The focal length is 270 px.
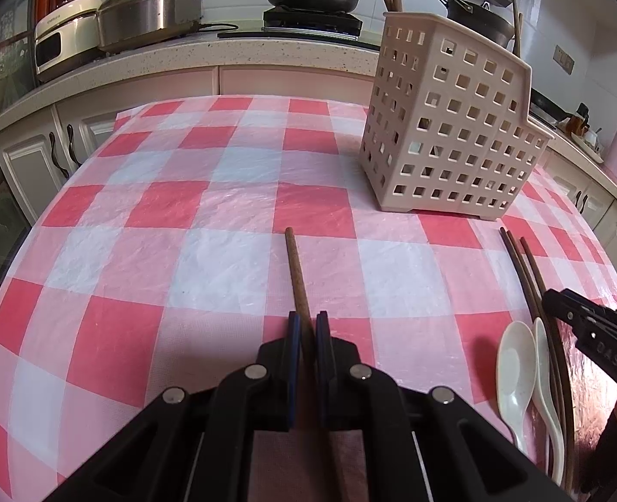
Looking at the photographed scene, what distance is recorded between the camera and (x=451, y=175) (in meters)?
0.175

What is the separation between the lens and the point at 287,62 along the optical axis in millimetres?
314

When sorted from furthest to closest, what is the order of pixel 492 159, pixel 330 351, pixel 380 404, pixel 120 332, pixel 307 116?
pixel 307 116 > pixel 492 159 > pixel 120 332 > pixel 330 351 > pixel 380 404

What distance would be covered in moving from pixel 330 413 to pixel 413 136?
0.158 meters

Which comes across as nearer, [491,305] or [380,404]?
[380,404]

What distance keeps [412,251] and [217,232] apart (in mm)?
133

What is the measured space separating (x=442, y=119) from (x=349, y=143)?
146 millimetres

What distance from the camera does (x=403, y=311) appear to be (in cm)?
14.4

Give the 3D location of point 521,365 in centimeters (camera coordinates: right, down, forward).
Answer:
(12.7, 6.7, 10.9)

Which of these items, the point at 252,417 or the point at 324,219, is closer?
the point at 252,417

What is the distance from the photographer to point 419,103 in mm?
132

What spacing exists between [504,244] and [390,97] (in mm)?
165

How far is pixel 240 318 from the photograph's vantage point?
131 mm

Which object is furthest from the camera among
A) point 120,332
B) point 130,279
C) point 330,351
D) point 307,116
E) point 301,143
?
point 307,116

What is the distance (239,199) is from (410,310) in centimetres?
14.1

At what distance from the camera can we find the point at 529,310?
0.500 feet

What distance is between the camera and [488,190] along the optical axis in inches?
7.32

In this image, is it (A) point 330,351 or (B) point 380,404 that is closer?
(B) point 380,404

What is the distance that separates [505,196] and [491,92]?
4.26 inches

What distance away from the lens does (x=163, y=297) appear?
13.2 cm

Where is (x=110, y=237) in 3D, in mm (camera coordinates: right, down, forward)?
(-144, -11, 155)

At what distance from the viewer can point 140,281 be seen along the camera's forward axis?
0.136m

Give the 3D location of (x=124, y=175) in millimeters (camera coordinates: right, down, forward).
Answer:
(-175, -73, 204)
